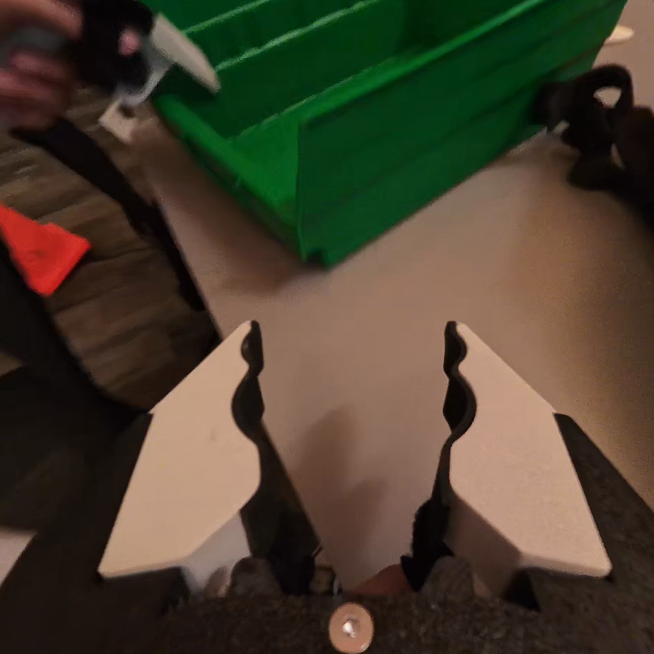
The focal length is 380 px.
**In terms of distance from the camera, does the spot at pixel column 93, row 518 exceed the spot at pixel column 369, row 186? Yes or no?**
no

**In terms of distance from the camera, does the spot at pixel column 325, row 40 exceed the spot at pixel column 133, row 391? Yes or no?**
no

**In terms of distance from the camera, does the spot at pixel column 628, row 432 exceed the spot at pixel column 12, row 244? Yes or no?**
no

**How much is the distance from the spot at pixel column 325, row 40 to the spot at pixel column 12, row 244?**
193.1 centimetres

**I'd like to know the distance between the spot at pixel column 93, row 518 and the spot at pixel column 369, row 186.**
21.1 centimetres

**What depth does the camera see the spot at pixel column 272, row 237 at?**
28.9 centimetres

